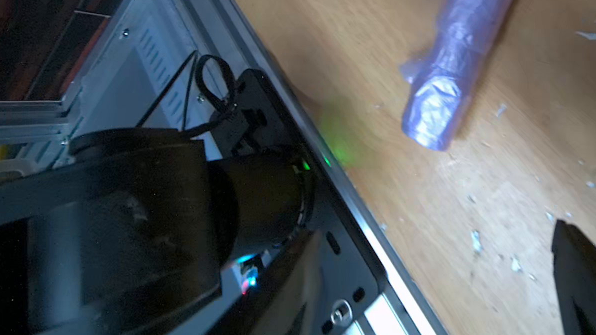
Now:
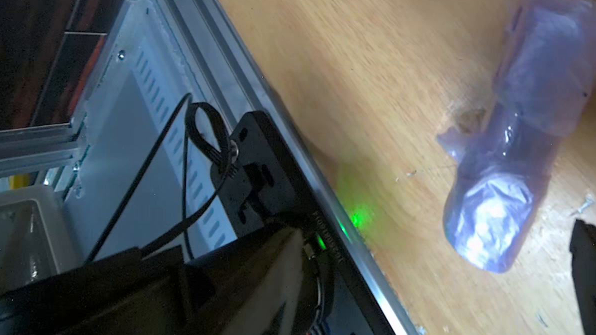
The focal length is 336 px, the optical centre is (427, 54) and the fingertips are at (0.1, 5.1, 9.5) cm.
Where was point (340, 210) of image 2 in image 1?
[321, 142]
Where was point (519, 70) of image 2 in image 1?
[452, 9]
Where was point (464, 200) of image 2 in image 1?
[415, 98]
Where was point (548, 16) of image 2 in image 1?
out of view
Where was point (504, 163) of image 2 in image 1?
[441, 70]
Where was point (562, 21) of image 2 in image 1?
out of view
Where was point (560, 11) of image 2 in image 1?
out of view
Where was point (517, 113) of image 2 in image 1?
[451, 37]
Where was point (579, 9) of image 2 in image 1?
out of view
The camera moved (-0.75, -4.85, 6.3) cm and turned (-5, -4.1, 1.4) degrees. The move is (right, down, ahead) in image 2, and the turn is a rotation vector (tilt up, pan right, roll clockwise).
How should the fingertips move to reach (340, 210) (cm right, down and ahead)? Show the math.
Same point in image 1: (321, 142)
Lens distortion: small
Corrected for the turn = (321, 142) rotated by (5, 4.1, -1.4) degrees = (350, 112)
Disparity in y = 112 - 210 = -98 px
Pixels from centre = 112 - 54 = 58 px
Depth = (focal length * move down - pixels from centre * move ahead) / disparity = (336 * (-4.85) - 58 * 6.3) / (-98) = (-1629.6 - 365.4) / (-98) = -1995 / (-98) = 20.4 cm
Right of the camera: about -5.3 cm
Down from the camera: about 8.8 cm
Offset = (right, down, depth) - fingertips = (-5.3, 8.8, 20.4) - (0.1, 5.1, 9.5) = (-5.4, 3.7, 10.9) cm
Between the fingers? no
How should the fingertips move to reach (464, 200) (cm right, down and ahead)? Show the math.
Same point in image 1: (415, 98)
Lens distortion: small
Corrected for the turn = (415, 98) rotated by (5, 4.1, -1.4) degrees = (440, 68)
Disparity in y = 68 - 200 = -132 px
Pixels from centre = 68 - 54 = 14 px
Depth = (focal length * move down - pixels from centre * move ahead) / disparity = (336 * (-4.85) - 14 * 6.3) / (-132) = (-1629.6 - 88.2) / (-132) = -1717.8 / (-132) = 13.0 cm
Right of the camera: about 1.4 cm
Down from the camera: about 5.3 cm
Offset = (right, down, depth) - fingertips = (1.4, 5.3, 13.0) - (0.1, 5.1, 9.5) = (1.3, 0.2, 3.5) cm
Between the fingers? no
